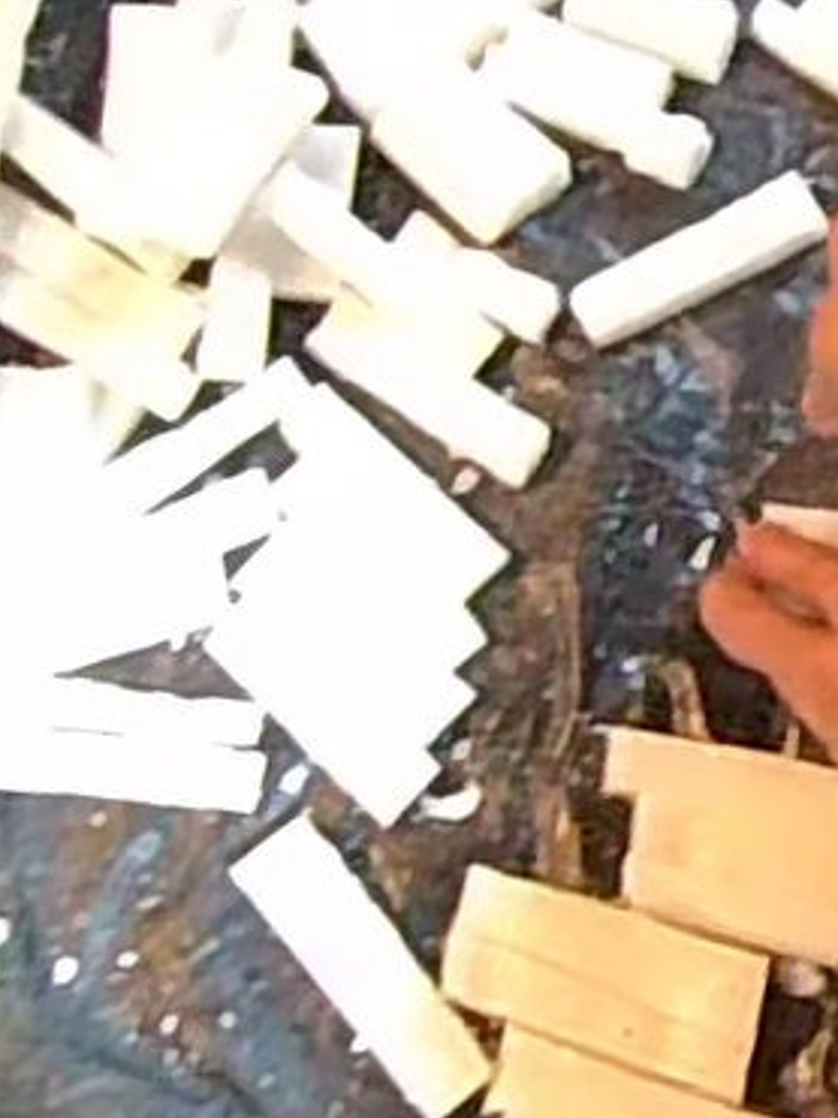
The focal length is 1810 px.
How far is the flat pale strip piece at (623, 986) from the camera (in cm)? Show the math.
Opposite edges: (449, 925), (758, 1033)
Actual span ~ 10.0 cm
Span in the image = sqrt((758 - 449)**2 + (1033 - 925)**2) = 327 px
Distance = focal length * actual span / span in the image = 1810 * 10.0 / 327 = 55.4 cm
